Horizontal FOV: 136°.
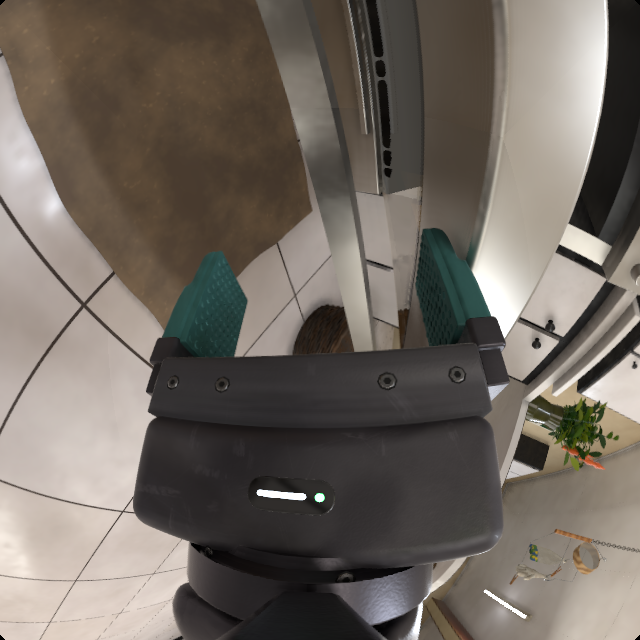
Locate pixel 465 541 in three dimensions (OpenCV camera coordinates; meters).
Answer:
(0.029, 0.045, 0.036)

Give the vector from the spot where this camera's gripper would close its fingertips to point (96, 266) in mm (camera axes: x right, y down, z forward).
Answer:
(-351, -58, 187)

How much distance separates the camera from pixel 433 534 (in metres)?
0.039

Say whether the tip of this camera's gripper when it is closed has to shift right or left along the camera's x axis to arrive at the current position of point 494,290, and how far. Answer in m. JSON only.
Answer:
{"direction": "right", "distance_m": 0.074}

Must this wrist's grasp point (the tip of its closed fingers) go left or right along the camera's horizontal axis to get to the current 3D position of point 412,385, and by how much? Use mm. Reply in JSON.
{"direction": "right", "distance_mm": 20}

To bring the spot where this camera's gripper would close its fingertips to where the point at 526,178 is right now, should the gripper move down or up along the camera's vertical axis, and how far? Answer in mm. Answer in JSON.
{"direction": "up", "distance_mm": 18}

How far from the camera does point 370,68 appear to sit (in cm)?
36.8

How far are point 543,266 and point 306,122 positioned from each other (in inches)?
4.29

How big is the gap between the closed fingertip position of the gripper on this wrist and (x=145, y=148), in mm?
402

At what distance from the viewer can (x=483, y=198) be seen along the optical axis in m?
0.070

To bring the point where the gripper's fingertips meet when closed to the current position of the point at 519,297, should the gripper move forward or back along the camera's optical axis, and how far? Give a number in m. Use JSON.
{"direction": "back", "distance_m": 0.029}

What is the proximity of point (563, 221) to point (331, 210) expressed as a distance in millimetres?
96

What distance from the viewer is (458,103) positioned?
0.068m

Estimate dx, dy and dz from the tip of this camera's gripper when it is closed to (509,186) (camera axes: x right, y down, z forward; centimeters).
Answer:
(5.8, -1.6, -6.6)

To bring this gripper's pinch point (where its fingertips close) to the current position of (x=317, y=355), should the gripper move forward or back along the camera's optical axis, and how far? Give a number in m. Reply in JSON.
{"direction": "back", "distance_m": 0.059}

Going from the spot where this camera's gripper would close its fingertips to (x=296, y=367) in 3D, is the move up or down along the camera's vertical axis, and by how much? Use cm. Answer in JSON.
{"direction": "down", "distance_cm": 3.8}

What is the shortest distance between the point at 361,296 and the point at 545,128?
0.406 ft

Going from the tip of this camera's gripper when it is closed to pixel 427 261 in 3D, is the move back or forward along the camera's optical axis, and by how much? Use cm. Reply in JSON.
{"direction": "back", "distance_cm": 2.6}

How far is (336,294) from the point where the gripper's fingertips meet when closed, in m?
0.938

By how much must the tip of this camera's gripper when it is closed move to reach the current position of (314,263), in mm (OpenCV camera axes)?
(-19, -154, 717)
